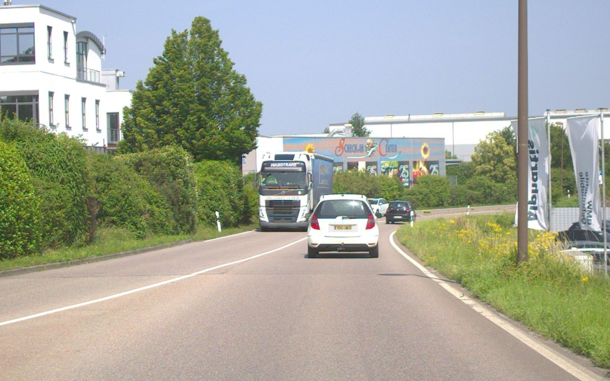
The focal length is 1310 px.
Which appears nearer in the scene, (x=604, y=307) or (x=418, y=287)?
(x=604, y=307)

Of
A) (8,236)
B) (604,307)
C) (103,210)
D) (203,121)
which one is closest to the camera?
(604,307)

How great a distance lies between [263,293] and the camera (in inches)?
790

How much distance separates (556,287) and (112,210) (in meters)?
27.7

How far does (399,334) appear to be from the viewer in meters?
14.1

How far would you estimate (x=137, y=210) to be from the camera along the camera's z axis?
42833mm

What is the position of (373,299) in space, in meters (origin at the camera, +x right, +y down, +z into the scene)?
(0.98, 1.55, 18.85)

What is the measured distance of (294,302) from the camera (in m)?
18.6

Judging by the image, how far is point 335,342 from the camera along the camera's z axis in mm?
13210

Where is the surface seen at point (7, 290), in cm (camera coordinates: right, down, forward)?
(-496, 166, 2183)

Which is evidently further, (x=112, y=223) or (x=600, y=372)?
(x=112, y=223)

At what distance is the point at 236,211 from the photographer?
63.1 meters

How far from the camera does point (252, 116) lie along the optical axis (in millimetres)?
68249

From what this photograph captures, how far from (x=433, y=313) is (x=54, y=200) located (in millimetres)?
17070

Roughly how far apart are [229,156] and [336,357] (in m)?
55.5

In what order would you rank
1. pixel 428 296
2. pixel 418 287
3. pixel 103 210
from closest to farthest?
pixel 428 296
pixel 418 287
pixel 103 210

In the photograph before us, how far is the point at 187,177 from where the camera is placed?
50211mm

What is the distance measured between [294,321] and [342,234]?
15.9 m

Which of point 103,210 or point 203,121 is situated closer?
point 103,210

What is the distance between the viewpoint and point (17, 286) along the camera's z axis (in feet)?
75.8

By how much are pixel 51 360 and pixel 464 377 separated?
3587 millimetres

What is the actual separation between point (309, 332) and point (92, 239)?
22505 mm

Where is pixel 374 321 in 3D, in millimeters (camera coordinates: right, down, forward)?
(813, 1534, 15476)
